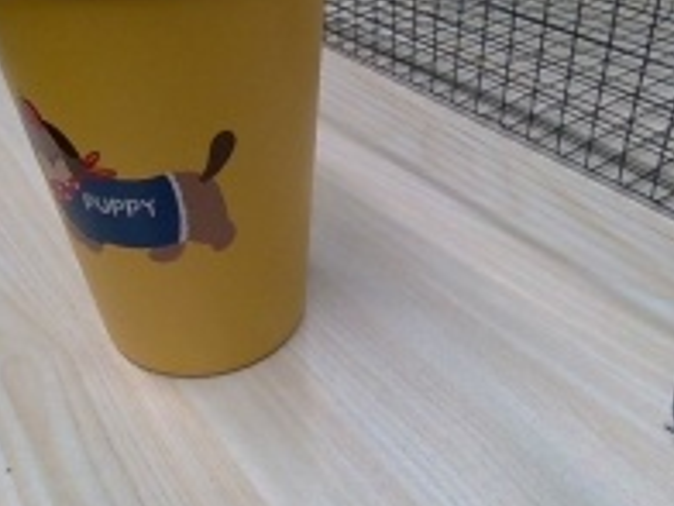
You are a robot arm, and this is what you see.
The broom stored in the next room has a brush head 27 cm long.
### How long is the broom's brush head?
27 cm

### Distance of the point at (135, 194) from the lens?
About 6.1 in.

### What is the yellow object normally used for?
Holding drinks

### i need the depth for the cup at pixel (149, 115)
About 5.6 in.

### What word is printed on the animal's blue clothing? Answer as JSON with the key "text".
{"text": "PUPPY"}

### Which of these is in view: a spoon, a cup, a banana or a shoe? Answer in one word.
Cup

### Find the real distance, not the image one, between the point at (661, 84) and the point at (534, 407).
About 7.6 in.

